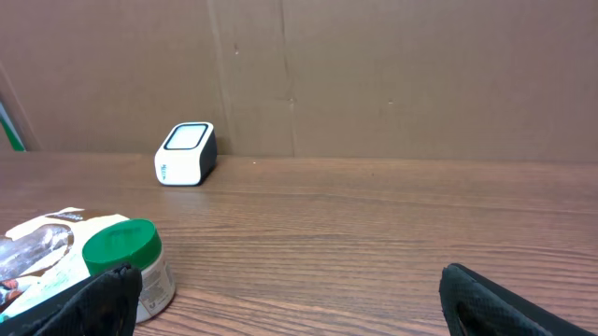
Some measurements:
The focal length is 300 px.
the green-lidded jar at pixel [127, 243] distance along gripper axis - 15.7 cm.
the green-lidded jar at pixel [127, 243] side-to-side offset - Left: 16.1 cm.
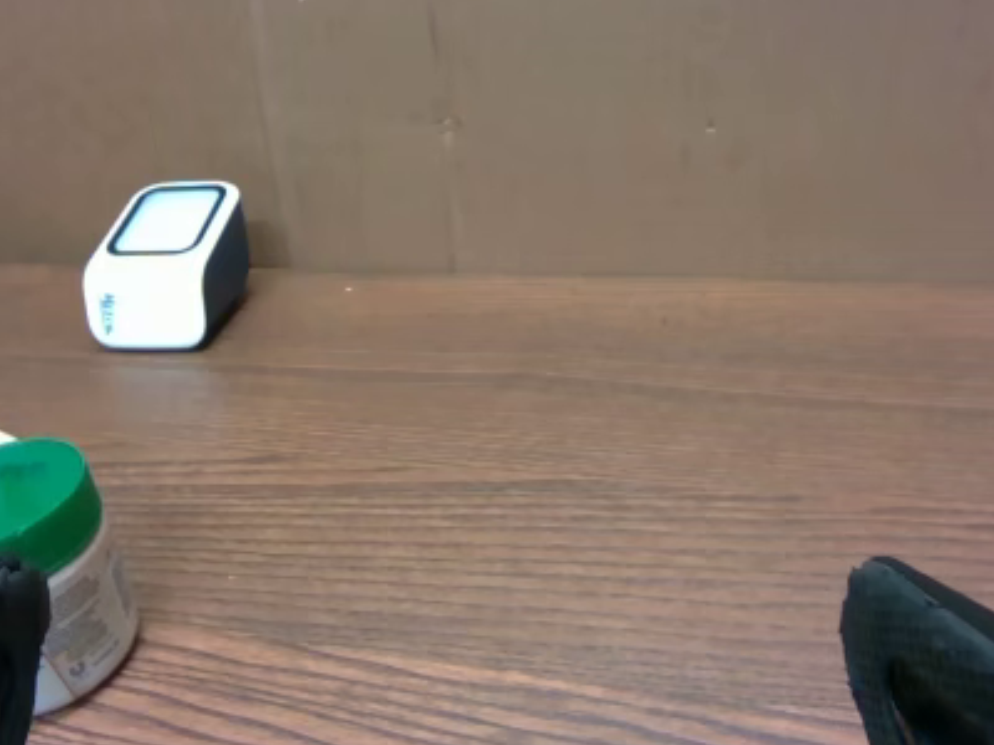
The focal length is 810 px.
the green-lidded jar at pixel [11, 502] distance along gripper axis - 15.7 cm.
the green-lidded jar at pixel [11, 502] side-to-side offset - Left: 16.1 cm.
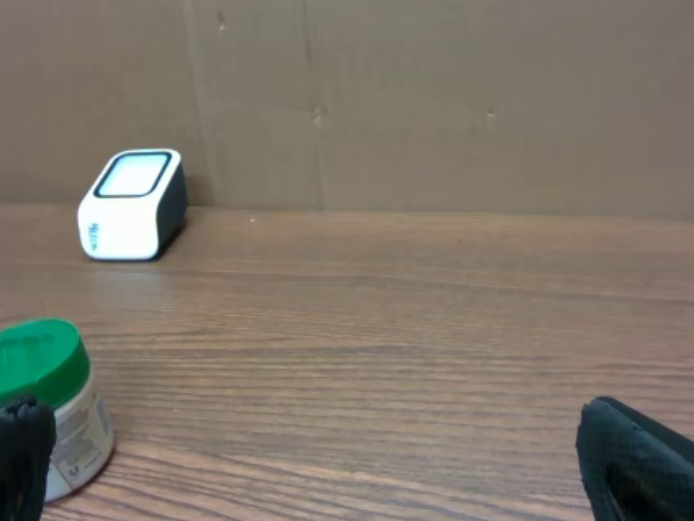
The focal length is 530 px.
the green-lidded jar at pixel [30, 359] distance along gripper axis - 15.8 cm.
the green-lidded jar at pixel [30, 359] side-to-side offset - Left: 16.2 cm.
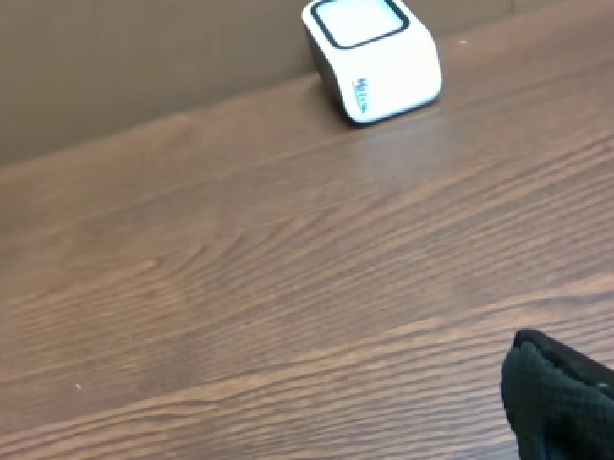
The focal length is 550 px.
the white barcode scanner at pixel [372, 44] distance along gripper axis - 39.5 cm.
the white barcode scanner at pixel [372, 44] side-to-side offset - Right: 11.1 cm.
